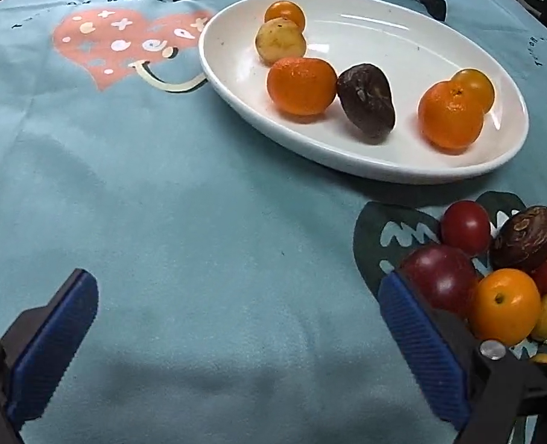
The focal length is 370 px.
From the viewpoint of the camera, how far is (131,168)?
19.3 cm

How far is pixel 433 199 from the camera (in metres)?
0.205

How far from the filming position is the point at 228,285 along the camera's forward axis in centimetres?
16.3

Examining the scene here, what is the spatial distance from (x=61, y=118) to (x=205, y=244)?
0.135 m

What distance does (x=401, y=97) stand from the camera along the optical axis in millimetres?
259

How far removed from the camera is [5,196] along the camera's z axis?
0.167 m

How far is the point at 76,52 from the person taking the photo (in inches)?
9.80

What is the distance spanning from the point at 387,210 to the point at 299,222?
5.0cm

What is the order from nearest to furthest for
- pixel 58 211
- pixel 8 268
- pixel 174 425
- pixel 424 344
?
1. pixel 424 344
2. pixel 174 425
3. pixel 8 268
4. pixel 58 211

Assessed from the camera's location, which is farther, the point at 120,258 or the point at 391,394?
the point at 120,258

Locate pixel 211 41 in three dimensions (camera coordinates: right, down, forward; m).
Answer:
(-0.044, -0.131, 0.246)

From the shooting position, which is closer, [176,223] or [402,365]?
[402,365]

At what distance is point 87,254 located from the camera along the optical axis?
159 mm

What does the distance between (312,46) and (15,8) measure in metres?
0.345

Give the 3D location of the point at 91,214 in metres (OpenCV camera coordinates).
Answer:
(-0.092, -0.002, 0.172)

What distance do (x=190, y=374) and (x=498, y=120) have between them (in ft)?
0.868

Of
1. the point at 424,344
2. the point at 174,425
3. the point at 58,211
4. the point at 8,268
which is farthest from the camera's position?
the point at 58,211

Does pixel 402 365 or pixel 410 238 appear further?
pixel 410 238

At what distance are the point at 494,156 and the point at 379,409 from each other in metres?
0.165

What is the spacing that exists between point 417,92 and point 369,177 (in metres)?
0.130

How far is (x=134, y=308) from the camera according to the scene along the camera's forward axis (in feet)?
0.489

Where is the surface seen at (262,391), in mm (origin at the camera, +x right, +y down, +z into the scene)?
(-3, 68, 137)

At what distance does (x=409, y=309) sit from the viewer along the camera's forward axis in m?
0.098
